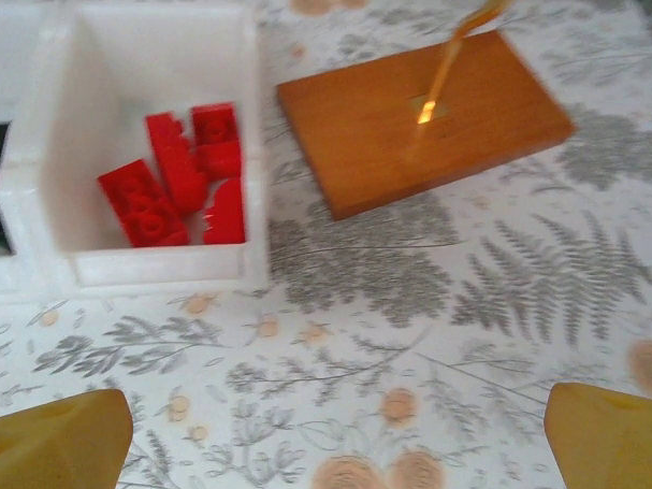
- Is the camera closer to the orange-brown board at pixel (417,120) than to the tray wall at pixel (159,265)? True or false?
- false
- I'd like the distance from the camera to the red legos at pixel (180,180).
- 0.275 m
- Out of pixel (372,100) and pixel (63,198), which one is the farther away?
- pixel (372,100)
